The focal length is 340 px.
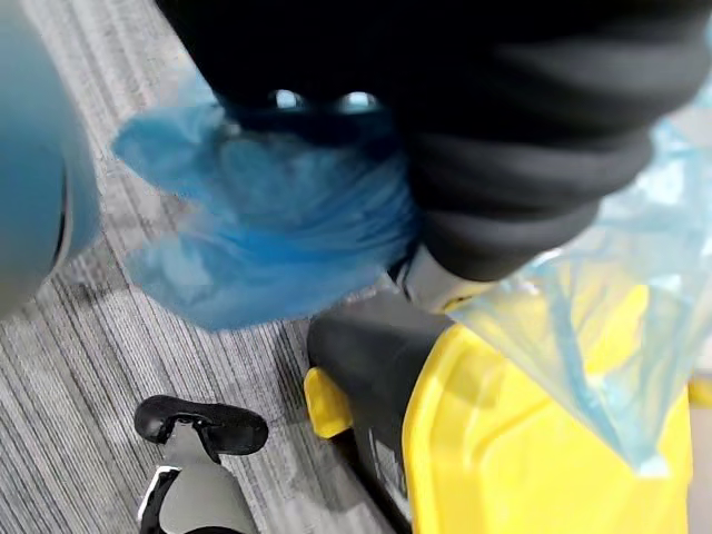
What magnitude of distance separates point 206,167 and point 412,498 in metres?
0.221

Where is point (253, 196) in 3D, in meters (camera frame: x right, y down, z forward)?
(-0.030, -0.021, 0.087)

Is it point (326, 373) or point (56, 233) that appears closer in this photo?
point (56, 233)

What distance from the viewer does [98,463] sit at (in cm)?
50.8

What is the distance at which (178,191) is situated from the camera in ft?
0.314

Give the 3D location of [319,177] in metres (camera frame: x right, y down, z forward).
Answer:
(-0.012, -0.024, 0.082)

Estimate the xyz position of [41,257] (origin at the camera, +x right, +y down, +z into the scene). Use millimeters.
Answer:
(-156, -9, 160)

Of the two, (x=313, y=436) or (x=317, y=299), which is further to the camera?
(x=313, y=436)

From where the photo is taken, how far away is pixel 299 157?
0.081 metres

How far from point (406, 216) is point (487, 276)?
0.080 ft

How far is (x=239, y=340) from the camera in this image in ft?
1.857

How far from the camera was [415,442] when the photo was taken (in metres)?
0.210

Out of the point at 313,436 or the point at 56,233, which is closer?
the point at 56,233

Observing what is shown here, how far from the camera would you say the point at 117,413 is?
0.514 metres

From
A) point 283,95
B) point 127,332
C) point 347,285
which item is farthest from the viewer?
point 127,332

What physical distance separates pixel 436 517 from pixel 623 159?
0.232 metres

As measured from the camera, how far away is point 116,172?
0.494 metres

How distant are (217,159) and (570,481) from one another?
29.9cm

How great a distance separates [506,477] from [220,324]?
0.651ft

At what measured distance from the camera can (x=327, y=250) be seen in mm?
96

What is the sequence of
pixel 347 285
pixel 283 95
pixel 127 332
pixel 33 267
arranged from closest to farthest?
pixel 283 95, pixel 347 285, pixel 33 267, pixel 127 332

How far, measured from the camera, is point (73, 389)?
0.491 m
